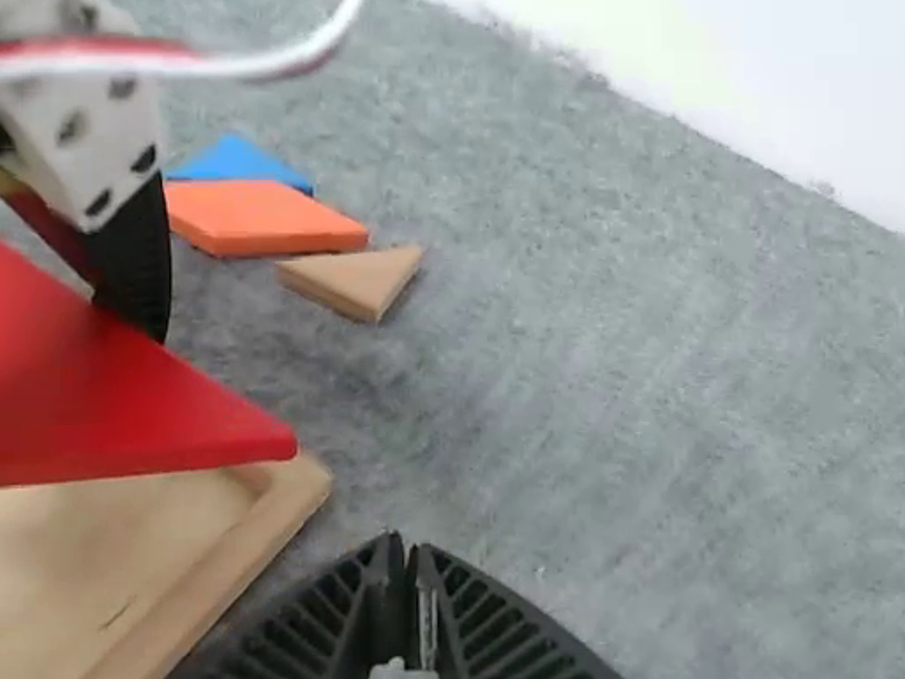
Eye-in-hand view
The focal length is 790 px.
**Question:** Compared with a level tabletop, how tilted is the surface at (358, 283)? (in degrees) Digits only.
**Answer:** 3

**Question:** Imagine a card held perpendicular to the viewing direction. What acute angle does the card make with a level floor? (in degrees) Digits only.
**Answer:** 45

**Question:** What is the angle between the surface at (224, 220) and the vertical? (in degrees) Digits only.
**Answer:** 87

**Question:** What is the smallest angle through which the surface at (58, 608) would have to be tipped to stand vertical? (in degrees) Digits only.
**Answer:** 88

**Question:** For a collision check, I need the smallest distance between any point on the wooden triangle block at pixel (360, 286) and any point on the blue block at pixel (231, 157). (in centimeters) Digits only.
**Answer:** 3.1

